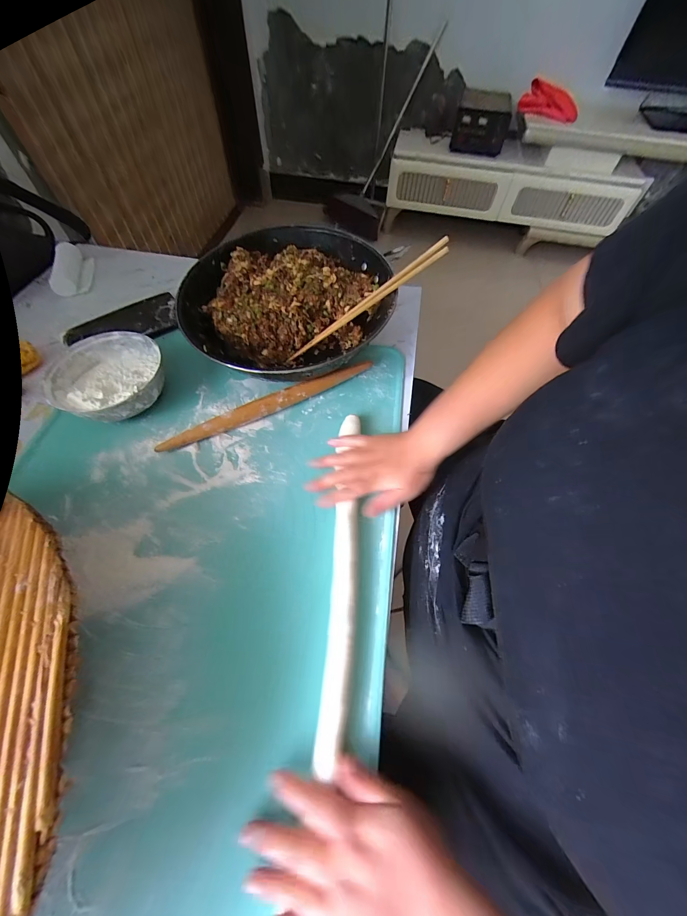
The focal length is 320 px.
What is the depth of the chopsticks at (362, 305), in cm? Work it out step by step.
Edge pixels: (292, 360), (448, 240)
Real size: about 29.4 cm
Size in pixels = sqrt((448 - 292)^2 + (360 - 240)^2) = 197 px
Depth = focal length * real size / size in pixels = 320 * 29.4 / 197 = 47.8 cm
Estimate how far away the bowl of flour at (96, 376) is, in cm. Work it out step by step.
Edge pixels: (43, 378), (164, 378)
Real size: about 17.0 cm
Size in pixels = 164 - 43 = 121 px
Depth = focal length * real size / size in pixels = 320 * 17.0 / 121 = 45.0 cm
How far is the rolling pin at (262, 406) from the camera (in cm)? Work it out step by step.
Edge pixels: (157, 452), (370, 361)
Real size: about 33.4 cm
Size in pixels = sqrt((370 - 157)^2 + (452 - 361)^2) = 232 px
Depth = focal length * real size / size in pixels = 320 * 33.4 / 232 = 46.1 cm
